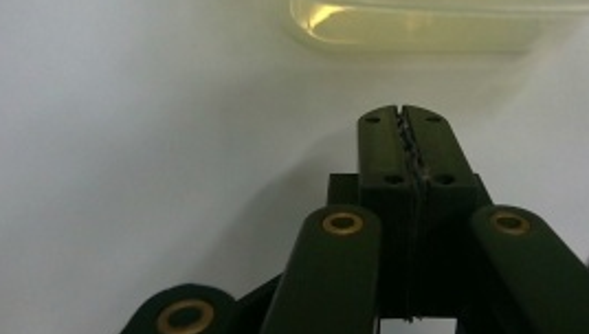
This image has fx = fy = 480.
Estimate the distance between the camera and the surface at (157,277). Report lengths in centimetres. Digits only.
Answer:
11.8
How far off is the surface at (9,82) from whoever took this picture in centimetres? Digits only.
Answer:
13.3
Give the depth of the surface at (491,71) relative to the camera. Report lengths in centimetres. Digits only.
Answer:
13.7
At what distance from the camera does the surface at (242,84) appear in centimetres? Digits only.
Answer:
13.4
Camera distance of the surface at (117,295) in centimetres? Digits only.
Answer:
11.7
